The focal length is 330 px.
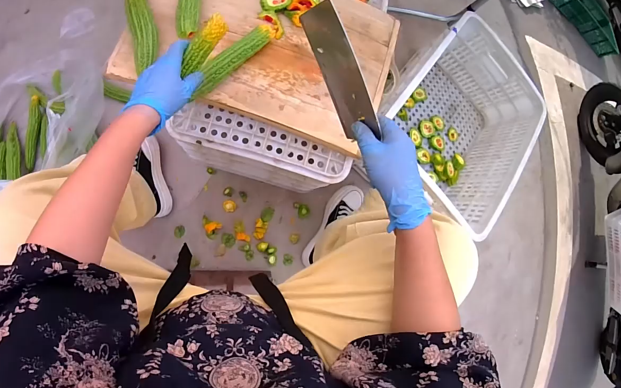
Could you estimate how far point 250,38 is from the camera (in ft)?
1.721

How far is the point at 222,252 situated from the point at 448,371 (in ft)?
2.292

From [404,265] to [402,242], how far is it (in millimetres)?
26

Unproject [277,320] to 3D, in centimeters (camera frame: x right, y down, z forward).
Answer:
(-4.0, 16.2, 39.6)

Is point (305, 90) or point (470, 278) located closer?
point (470, 278)

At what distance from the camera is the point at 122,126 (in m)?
0.304

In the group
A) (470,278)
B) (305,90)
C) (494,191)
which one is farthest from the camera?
(494,191)

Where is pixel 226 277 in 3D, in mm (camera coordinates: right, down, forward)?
(-223, 222, 834)

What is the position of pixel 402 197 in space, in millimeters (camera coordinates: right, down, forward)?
(101, 1, 348)

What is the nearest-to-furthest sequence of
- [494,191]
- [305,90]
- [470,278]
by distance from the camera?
[470,278], [305,90], [494,191]

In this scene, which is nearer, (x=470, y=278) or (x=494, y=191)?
(x=470, y=278)

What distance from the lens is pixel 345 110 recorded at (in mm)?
425

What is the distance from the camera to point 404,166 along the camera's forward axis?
354 millimetres

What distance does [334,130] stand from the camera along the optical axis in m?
0.578

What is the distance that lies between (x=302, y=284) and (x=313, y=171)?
21.1cm

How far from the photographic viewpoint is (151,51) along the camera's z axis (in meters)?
0.485

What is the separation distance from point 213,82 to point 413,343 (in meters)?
0.486

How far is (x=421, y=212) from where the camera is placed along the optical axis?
0.346m

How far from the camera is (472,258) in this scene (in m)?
0.445

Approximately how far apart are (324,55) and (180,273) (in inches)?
15.31

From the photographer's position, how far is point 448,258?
44.6 cm

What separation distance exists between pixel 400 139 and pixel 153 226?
739 mm
